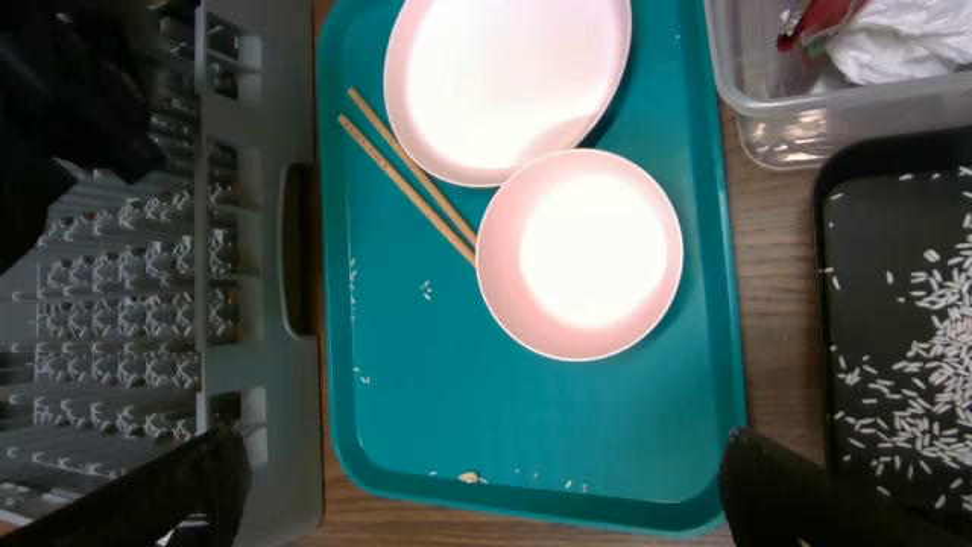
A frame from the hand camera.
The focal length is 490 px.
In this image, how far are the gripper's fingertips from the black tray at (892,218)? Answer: ~26.9 centimeters.
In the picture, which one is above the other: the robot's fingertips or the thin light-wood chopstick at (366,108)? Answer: The thin light-wood chopstick at (366,108).
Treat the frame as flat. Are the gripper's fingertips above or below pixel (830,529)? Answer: Above.
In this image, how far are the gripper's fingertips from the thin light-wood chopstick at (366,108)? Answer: ~37.2 centimeters.
